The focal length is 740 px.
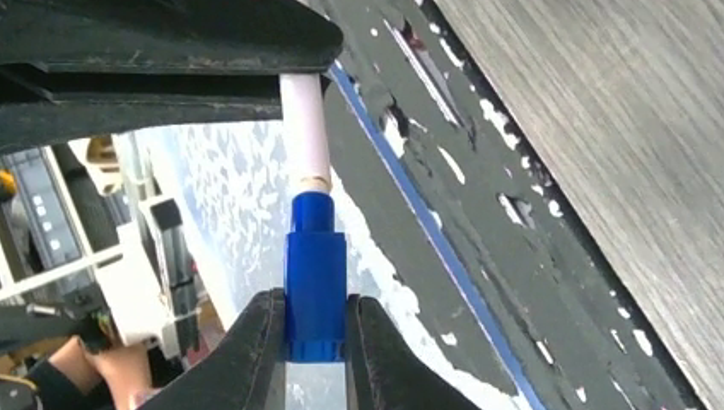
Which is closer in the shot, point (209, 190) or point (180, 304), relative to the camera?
point (209, 190)

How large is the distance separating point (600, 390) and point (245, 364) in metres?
0.123

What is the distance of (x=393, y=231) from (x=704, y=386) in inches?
4.97

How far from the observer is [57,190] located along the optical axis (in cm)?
366.3

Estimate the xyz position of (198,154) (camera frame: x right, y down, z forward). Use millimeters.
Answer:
(-117, -36, 525)

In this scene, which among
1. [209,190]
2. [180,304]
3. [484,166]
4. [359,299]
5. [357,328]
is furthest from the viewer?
[180,304]

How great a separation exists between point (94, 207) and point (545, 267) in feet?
12.237

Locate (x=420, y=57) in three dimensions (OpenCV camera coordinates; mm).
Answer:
(16, -42, 212)

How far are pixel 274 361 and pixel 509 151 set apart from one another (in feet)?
0.339

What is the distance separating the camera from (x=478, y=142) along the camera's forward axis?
0.661ft

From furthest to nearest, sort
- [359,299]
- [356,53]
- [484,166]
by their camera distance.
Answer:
1. [356,53]
2. [484,166]
3. [359,299]

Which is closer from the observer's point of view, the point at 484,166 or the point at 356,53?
the point at 484,166

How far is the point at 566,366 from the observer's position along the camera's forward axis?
202 millimetres

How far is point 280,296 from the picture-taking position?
137 millimetres

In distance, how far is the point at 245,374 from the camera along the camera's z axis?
0.314 ft

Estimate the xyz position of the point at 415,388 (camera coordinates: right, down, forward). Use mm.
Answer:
(7, 23, 91)

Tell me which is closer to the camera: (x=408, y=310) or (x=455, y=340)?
(x=455, y=340)

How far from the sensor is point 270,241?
0.432 metres

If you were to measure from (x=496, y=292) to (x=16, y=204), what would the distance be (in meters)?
3.930

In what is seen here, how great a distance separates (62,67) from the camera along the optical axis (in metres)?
0.146

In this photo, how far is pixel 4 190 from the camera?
3750 millimetres

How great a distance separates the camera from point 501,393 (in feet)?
0.771

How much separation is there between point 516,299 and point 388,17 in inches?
3.57
